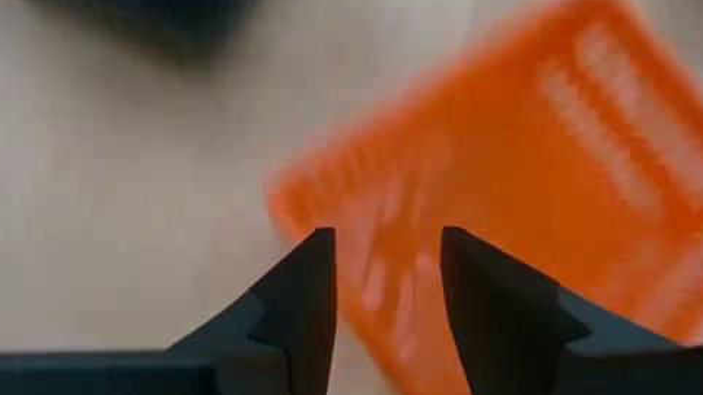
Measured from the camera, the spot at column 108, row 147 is seventeen centimetres away.
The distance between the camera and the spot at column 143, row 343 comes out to fifteen centimetres.
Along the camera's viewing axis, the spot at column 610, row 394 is five centimetres out.
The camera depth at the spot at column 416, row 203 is nineteen centimetres.
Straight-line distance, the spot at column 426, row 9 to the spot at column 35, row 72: sixteen centimetres.
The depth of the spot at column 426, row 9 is twenty-one centimetres.
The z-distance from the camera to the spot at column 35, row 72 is seventeen centimetres.
